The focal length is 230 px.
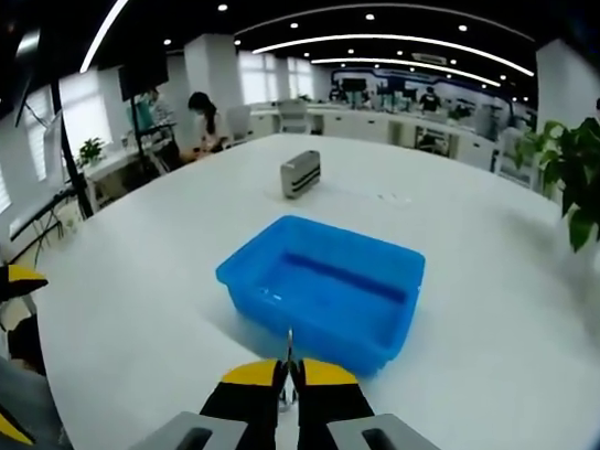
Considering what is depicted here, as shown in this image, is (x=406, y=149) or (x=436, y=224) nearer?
(x=436, y=224)

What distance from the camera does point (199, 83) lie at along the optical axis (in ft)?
10.97

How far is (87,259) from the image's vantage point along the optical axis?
0.31 metres

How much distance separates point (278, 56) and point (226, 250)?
21.583ft

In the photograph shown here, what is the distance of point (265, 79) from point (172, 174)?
559.3cm

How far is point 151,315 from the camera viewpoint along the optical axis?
212 millimetres

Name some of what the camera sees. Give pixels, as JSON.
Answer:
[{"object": "tweezers", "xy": [289, 347]}]

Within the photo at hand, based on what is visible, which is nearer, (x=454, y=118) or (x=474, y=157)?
(x=474, y=157)

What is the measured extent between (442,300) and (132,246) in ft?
1.56

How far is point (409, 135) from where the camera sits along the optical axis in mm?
3842

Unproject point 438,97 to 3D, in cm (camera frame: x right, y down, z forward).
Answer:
(302.0, -284.9, 388.3)

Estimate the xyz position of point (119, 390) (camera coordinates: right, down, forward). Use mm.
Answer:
(-170, 152, 127)

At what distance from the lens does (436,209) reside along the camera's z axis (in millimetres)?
404

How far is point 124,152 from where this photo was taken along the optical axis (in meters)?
1.92

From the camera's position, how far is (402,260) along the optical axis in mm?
218

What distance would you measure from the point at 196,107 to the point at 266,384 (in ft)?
7.59

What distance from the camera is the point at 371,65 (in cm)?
486.0

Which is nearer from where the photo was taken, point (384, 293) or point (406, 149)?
point (384, 293)
